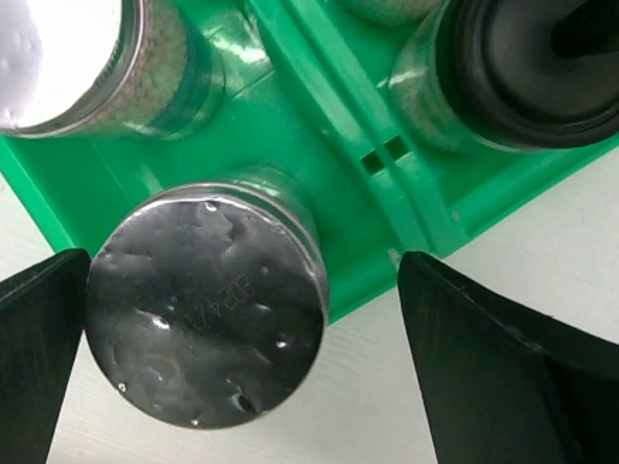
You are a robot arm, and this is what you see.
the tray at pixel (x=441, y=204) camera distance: 0.210 m.
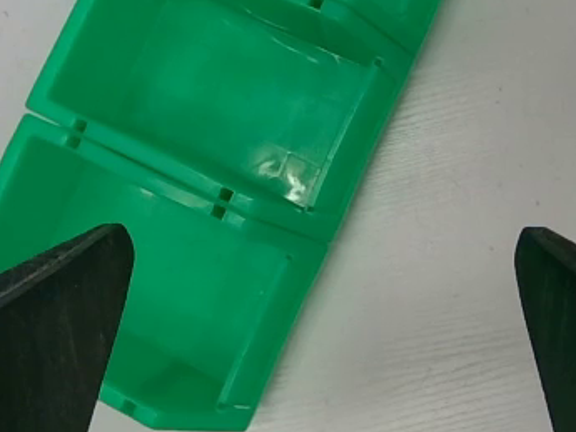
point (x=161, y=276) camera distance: 0.428 m.
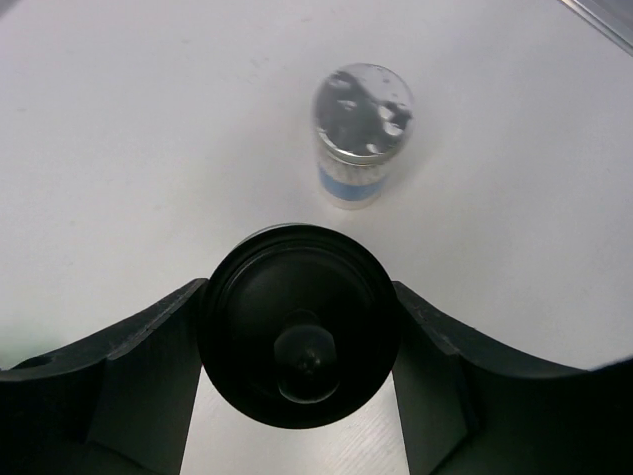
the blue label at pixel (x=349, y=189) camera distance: 0.278 m.
